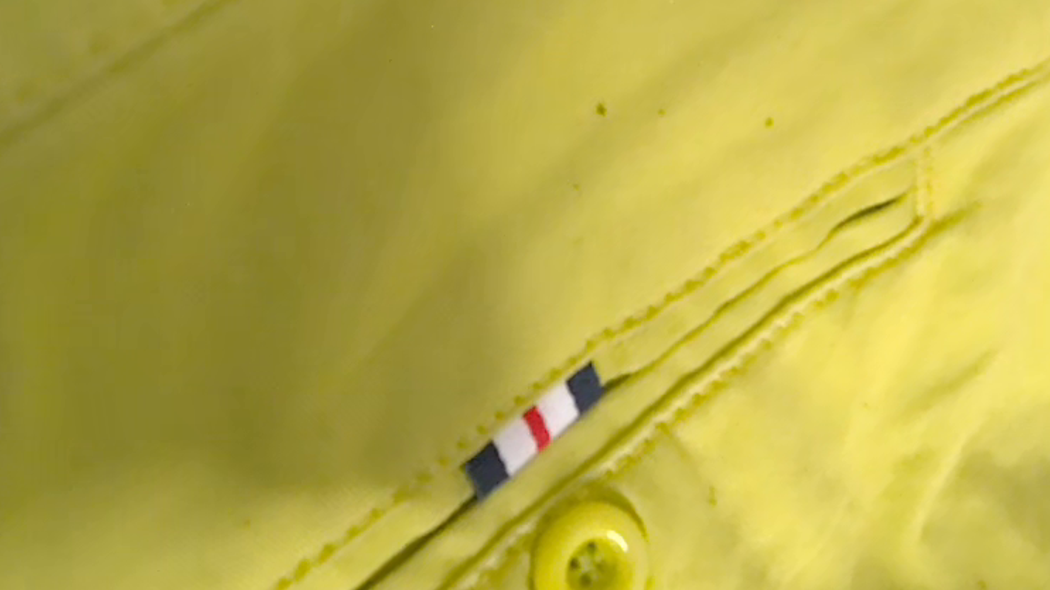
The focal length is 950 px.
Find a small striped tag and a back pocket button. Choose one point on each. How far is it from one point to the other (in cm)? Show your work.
Small striped tag: pixel (534, 429), depth ≈ 10.5 cm
Back pocket button: pixel (590, 570), depth ≈ 11.2 cm
Gap in the image plane ≈ 1.8 cm
Depth gap = 11.2 - 10.5 = 0.7 cm
Total distance = √(gap in the image plane² + depth gap²) = √(1.8² + 0.7²) = 1.9 cm
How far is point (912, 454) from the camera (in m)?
0.139
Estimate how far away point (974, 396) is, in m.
0.143
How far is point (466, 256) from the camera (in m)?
0.095
